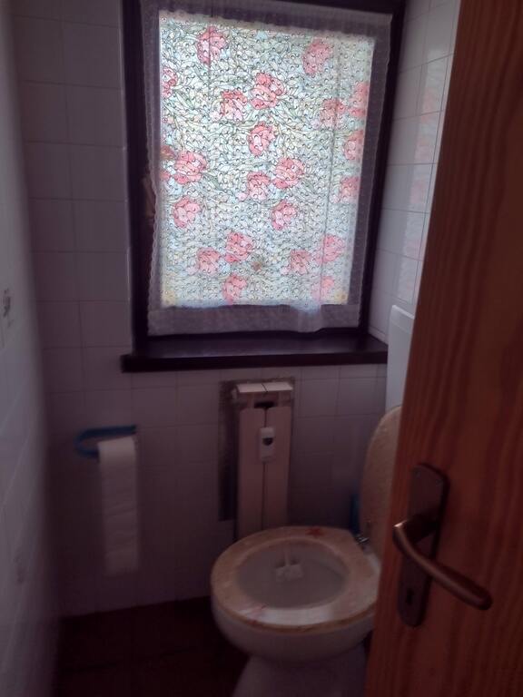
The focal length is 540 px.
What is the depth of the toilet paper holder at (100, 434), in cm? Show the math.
Edges: (74, 440), (136, 434)
Actual span ~ 17.9 cm
Span in the image = sqrt((136 - 74)**2 + (440 - 434)**2) = 62 px
Depth = focal length * actual span / span in the image = 540 * 17.9 / 62 = 155.9 cm
